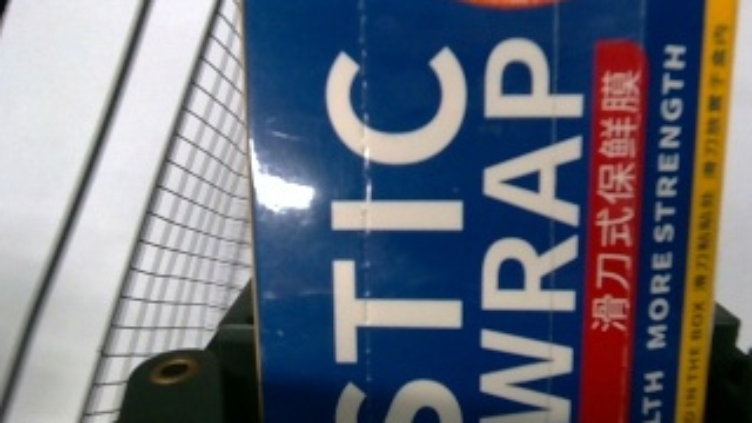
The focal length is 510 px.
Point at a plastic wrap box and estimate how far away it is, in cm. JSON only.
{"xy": [468, 259], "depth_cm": 6.2}
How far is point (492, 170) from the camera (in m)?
0.06
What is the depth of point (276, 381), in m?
0.07
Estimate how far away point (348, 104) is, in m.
0.06
